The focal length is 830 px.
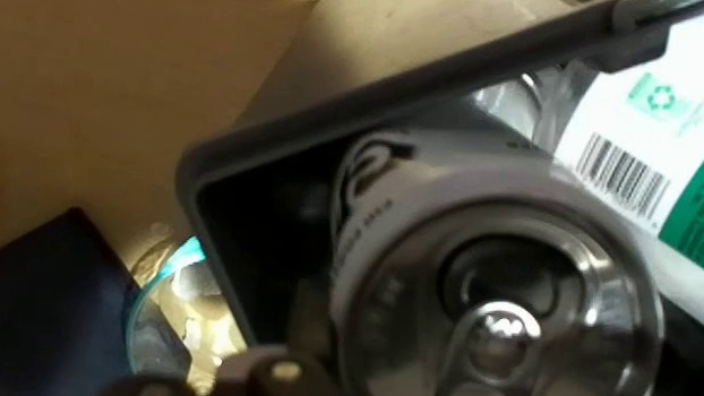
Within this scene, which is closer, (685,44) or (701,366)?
(701,366)

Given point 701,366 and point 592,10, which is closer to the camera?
point 701,366

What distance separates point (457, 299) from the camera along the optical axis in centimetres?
14.7

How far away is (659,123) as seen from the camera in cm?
21.9

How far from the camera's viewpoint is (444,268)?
5.81 inches

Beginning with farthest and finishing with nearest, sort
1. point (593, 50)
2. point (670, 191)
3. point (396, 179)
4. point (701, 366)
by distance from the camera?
point (670, 191) > point (593, 50) > point (396, 179) > point (701, 366)

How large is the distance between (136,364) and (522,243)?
45.4 centimetres

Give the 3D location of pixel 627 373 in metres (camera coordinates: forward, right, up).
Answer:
(0.147, 0.048, -0.031)

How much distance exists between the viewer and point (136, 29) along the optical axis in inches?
21.09

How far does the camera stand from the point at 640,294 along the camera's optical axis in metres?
0.147

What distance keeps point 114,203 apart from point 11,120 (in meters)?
0.088

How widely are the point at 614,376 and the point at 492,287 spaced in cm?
2.6

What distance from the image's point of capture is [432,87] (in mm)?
185

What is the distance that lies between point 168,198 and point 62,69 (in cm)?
11.0

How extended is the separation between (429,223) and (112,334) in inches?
17.48

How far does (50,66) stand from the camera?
0.543m

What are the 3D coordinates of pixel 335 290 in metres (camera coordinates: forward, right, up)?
(0.149, -0.003, -0.017)

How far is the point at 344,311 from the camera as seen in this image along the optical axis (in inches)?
5.74

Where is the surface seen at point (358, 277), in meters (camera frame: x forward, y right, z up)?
(0.147, 0.001, -0.014)

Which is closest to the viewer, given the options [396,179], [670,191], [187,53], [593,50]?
[396,179]

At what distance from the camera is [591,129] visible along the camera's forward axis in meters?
0.232

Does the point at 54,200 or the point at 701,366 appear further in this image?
the point at 54,200
